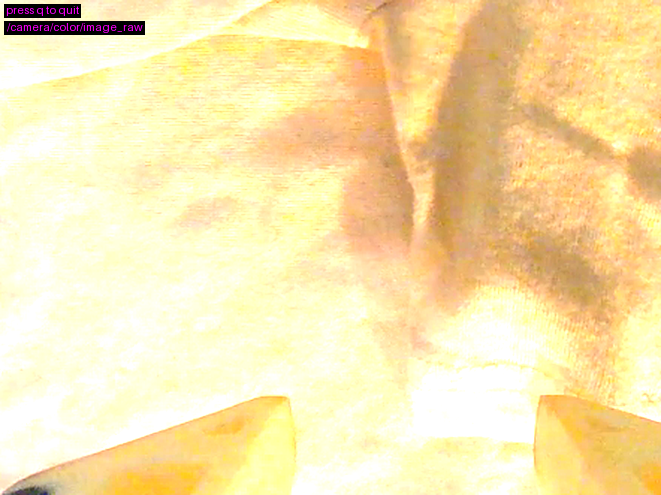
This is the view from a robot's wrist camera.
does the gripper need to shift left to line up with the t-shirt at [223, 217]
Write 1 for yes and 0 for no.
1
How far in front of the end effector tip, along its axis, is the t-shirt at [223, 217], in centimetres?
Approx. 4.4cm.
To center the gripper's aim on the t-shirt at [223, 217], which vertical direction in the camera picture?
Up.
